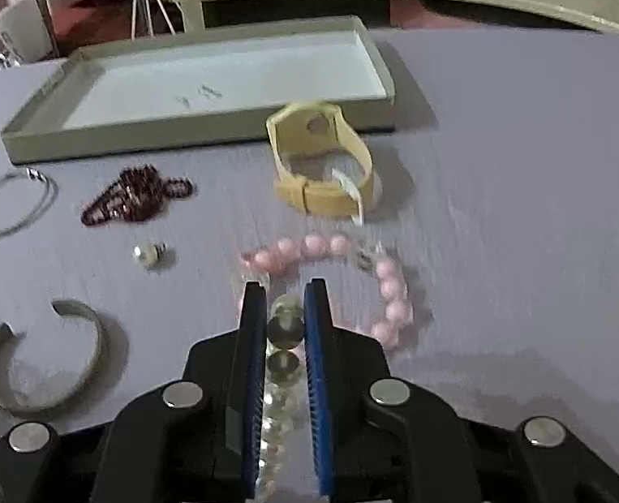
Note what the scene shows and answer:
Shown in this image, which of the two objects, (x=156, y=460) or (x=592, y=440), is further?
(x=592, y=440)

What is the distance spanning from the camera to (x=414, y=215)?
270mm

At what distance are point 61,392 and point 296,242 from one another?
0.437 ft

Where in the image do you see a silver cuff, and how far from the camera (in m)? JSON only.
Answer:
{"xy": [44, 357], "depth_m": 0.208}

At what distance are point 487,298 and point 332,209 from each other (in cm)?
9.5

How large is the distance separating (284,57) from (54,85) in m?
0.221

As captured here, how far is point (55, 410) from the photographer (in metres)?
0.186

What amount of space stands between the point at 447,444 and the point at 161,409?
4.5 centimetres

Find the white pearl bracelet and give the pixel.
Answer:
(281,373)

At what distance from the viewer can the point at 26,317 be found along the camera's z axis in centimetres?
22.5

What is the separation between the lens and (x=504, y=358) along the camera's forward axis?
0.647 ft

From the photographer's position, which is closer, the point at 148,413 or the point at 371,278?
the point at 148,413

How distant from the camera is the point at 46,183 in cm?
31.2

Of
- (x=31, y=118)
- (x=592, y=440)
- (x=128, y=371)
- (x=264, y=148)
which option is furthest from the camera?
(x=31, y=118)

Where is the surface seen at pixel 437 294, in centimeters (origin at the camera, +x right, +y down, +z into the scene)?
(5.9, 2.1, 22.7)

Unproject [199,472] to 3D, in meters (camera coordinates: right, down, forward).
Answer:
(-0.016, 0.033, 0.068)

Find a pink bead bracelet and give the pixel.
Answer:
(367,261)

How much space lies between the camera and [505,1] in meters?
0.661

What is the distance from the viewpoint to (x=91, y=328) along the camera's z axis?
0.728 ft

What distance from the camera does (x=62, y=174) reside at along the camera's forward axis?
1.057ft
